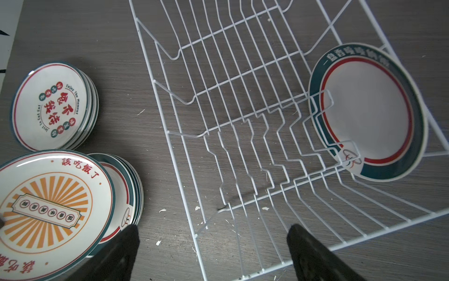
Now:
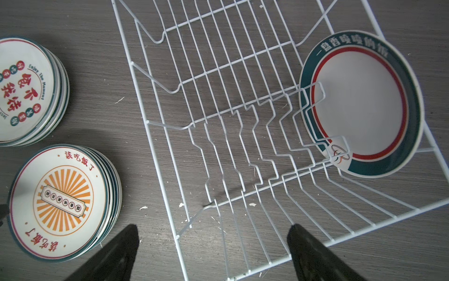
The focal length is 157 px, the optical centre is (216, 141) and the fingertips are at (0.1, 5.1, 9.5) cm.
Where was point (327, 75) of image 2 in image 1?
[335, 84]
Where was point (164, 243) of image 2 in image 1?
[182, 244]
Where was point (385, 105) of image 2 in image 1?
[392, 111]
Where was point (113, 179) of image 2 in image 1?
[136, 184]
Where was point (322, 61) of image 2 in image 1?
[329, 70]
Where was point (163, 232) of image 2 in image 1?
[181, 233]
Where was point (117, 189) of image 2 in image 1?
[140, 192]
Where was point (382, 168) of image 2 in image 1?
[393, 171]
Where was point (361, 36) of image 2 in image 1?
[364, 48]
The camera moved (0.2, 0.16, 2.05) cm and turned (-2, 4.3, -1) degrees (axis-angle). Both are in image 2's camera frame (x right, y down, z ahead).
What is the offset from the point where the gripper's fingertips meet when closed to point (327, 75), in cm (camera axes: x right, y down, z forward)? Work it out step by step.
In image 1: (335, 84)
Lens distortion: small
Corrected for the turn = (335, 84) rotated by (2, -4.3, 1) degrees = (320, 83)
Shift in y = 83 - 75 = 8 px, too small to triangulate
Estimated depth ≈ 22.2 cm
Right of the camera ≈ 15.8 cm
Down from the camera ≈ -8.7 cm
From the fingertips = (right, down, depth) - fingertips = (15.8, -8.7, 22.2) - (0.1, 5.1, 9.5) = (15.7, -13.8, 12.7) cm
If I closed now, would that point be between the fingertips? no
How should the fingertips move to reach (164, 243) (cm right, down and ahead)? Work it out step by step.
In image 1: (182, 244)
Lens distortion: small
Corrected for the turn = (182, 244) rotated by (2, -4.3, 1) degrees = (169, 238)
Shift in x = 169 - 164 = 5 px, too small to triangulate
Estimated depth ≈ 30.4 cm
Right of the camera ≈ -10.0 cm
Down from the camera ≈ 18.2 cm
From the fingertips = (right, down, depth) - fingertips = (-10.0, 18.2, 30.4) - (0.1, 5.1, 9.5) = (-10.1, 13.1, 20.9) cm
If I closed now, would that point be between the fingertips? no
